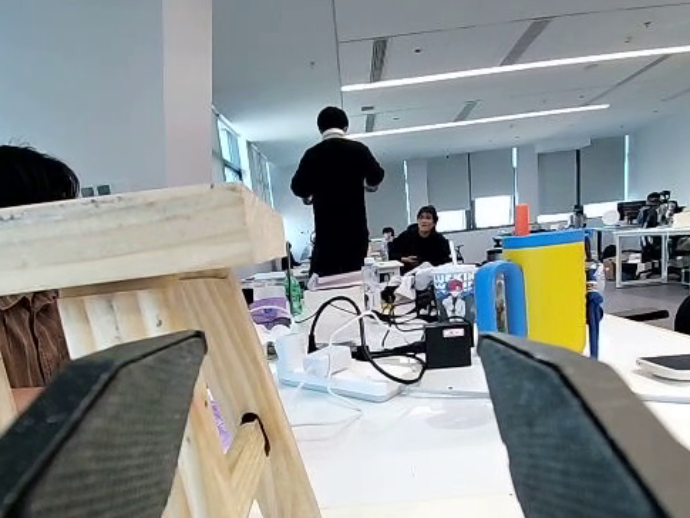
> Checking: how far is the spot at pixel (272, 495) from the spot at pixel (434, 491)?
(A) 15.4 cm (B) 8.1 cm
(A) 15.4 cm
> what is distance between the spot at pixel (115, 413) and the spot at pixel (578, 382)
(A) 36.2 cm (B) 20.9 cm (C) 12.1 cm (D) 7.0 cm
(D) 7.0 cm
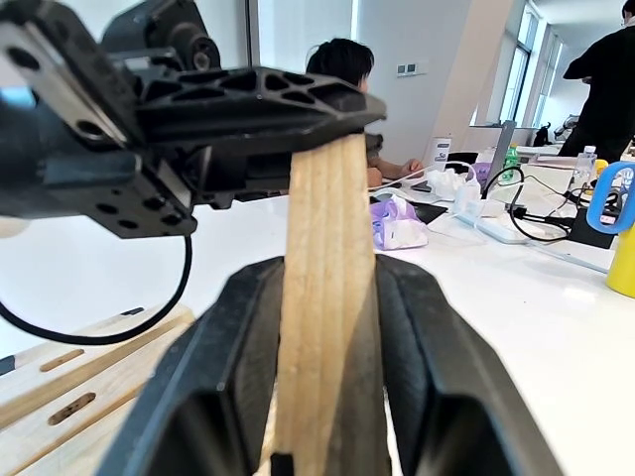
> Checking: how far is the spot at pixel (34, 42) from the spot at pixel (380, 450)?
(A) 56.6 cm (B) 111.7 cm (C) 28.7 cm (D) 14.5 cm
(D) 14.5 cm
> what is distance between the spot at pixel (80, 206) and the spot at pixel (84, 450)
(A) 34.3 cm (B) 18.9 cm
(B) 18.9 cm
